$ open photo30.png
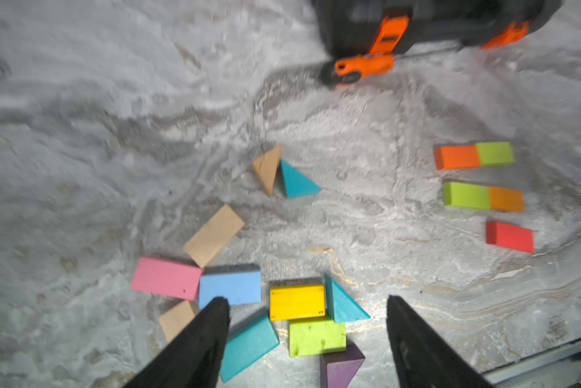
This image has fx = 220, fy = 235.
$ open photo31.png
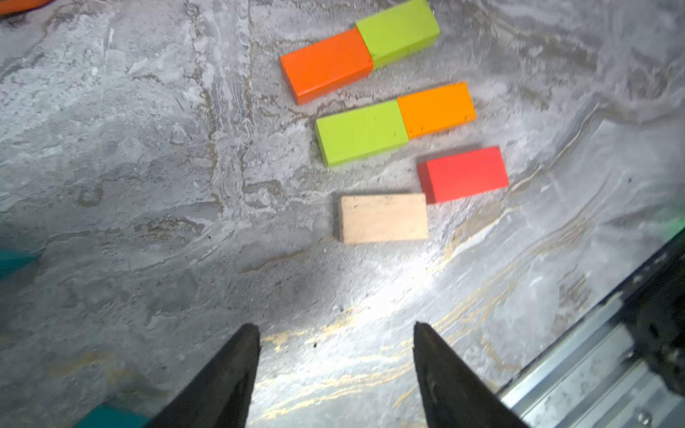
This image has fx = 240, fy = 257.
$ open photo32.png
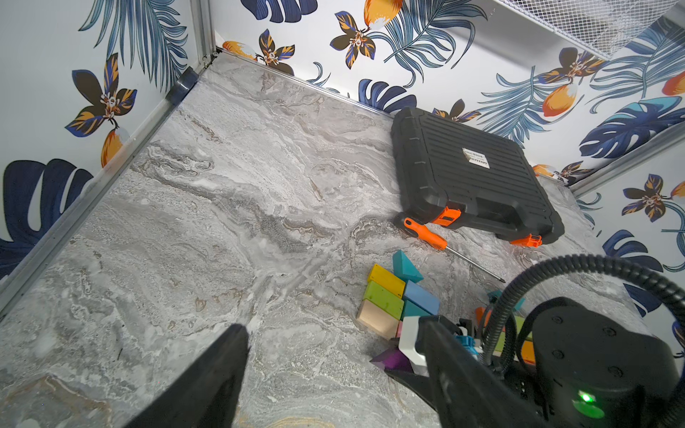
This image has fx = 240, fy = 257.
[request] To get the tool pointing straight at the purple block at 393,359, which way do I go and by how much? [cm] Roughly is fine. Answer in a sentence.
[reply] Lining up the fingers on the purple block at 393,359 means moving them 7 cm right and 23 cm down.
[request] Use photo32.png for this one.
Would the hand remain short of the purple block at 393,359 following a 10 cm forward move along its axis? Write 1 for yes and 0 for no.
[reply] 1
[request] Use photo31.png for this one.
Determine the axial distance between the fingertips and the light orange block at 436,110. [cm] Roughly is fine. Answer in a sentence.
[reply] Depth-wise, along the approach, the light orange block at 436,110 lies in front of the fingers by 12 cm.
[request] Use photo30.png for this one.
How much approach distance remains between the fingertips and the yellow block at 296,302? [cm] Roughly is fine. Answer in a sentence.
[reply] The axial distance from the jaws to the yellow block at 296,302 is 9 cm.
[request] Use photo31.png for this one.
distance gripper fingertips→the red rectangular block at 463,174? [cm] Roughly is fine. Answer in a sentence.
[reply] The Euclidean distance from the gripper fingertips to the red rectangular block at 463,174 is 14 cm.
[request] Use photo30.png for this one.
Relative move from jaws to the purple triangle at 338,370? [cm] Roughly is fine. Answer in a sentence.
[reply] I can touch the purple triangle at 338,370 with my fingertips by moving 3 cm right, 16 cm down and 5 cm forward.
